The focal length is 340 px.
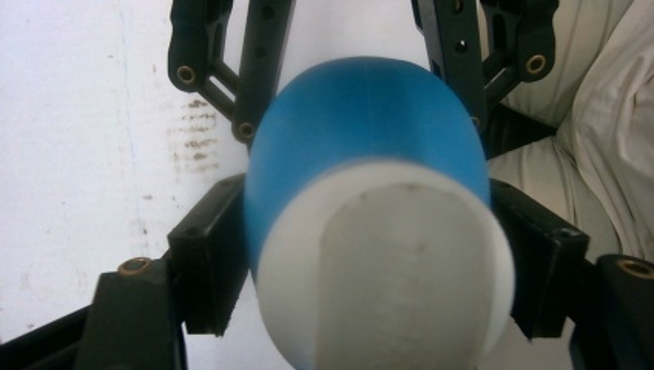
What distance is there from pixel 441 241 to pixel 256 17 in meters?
0.07

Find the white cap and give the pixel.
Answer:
[386,270]

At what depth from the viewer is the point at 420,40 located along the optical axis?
280mm

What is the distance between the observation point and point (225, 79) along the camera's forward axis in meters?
0.10

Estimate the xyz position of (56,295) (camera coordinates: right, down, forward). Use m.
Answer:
(-0.255, 0.103, 0.312)

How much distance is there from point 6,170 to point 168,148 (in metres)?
0.15

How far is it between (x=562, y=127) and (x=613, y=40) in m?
0.11

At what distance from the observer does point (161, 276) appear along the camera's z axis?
0.07 m

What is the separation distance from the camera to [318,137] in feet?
0.22

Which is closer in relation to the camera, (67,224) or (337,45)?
(337,45)

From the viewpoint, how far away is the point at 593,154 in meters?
0.39

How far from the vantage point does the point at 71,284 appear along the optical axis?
310 millimetres

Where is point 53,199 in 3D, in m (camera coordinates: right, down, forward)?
(-0.249, 0.013, 0.302)

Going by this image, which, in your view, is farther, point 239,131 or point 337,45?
point 337,45

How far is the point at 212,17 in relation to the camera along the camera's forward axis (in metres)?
0.09

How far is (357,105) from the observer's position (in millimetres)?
71

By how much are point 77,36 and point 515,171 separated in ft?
1.63

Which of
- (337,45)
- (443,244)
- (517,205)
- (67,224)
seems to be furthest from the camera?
(67,224)
